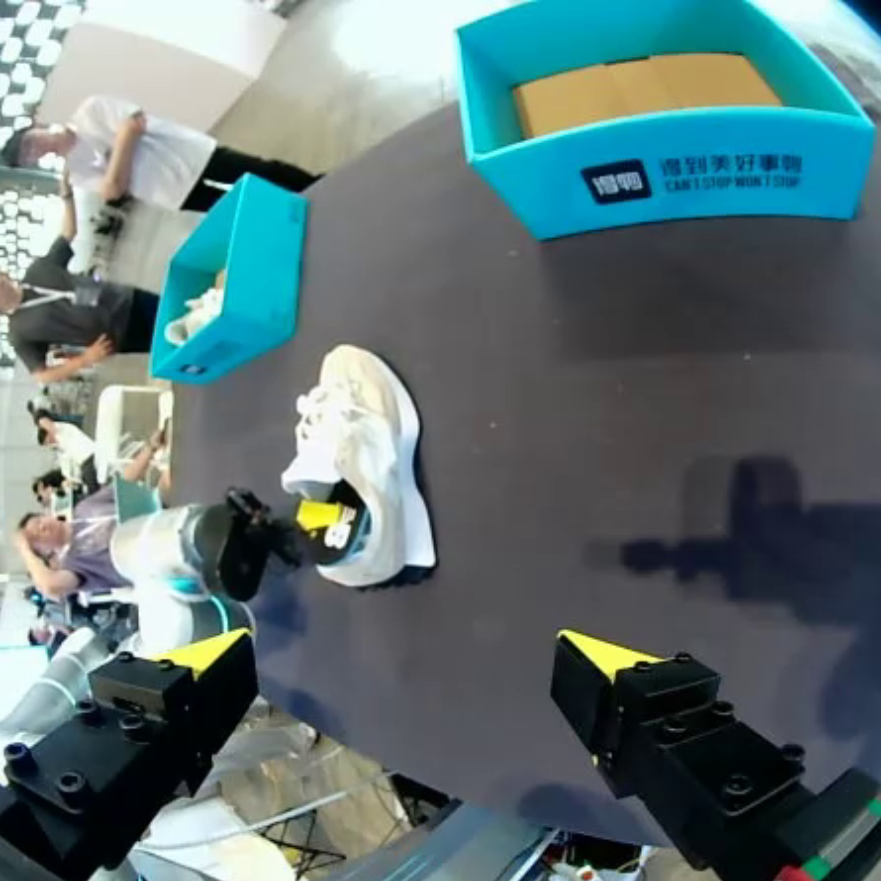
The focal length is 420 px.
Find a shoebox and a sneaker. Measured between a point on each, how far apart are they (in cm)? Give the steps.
Shoebox: at (244, 248), depth ≈ 54.0 cm
Sneaker: at (359, 416), depth ≈ 42.3 cm
Difference in the image plane ≈ 36.4 cm
Depth difference = 54.0 - 42.3 = 11.7 cm
Total distance = sqrt(difference in the image plane^2 + depth difference^2) = sqrt(36.4^2 + 11.7^2) = 38.2 cm
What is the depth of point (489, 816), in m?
0.65
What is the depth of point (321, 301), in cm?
59.0
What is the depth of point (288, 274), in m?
0.61
